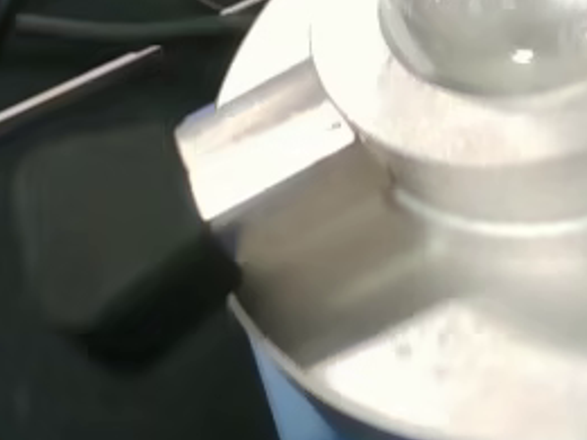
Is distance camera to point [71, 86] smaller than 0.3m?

No.

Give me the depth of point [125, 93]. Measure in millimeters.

It's about 421mm away.

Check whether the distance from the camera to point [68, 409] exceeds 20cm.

Yes.

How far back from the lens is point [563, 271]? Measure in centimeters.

I'd estimate 22.5cm.

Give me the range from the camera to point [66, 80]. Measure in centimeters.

Looks like 43.3cm.

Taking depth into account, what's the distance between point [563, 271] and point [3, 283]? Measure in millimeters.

209mm

